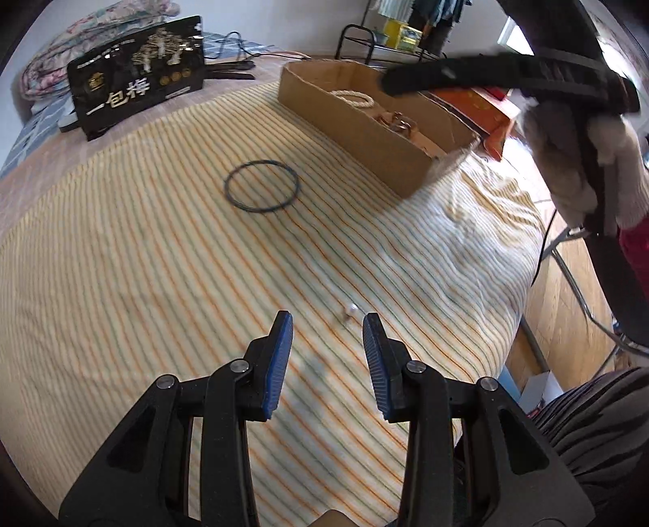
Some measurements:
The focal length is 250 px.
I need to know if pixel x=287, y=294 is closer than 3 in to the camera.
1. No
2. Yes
1
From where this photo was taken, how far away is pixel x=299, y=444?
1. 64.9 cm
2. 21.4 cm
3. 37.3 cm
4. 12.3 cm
4
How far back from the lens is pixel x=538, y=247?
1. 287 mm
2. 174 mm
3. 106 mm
1
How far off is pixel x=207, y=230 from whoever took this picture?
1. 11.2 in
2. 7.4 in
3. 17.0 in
2
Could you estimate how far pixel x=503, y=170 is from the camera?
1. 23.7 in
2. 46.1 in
2
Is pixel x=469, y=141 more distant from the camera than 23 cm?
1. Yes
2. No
1
